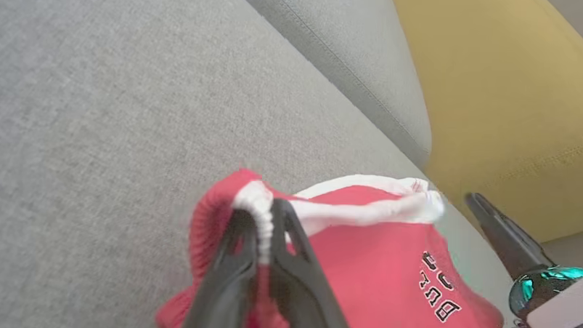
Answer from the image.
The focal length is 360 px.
The camera sees the surface at <306, 310> at a depth of 69 mm.
Along the camera's viewing axis, the surface at <264, 14> is 510 mm out.
How much farther the surface at <487, 99> is than the surface at <337, 102> from the camera: 449 mm.
The depth at the surface at <559, 280> is 267 mm.
The depth of the surface at <4, 106> is 113 mm.
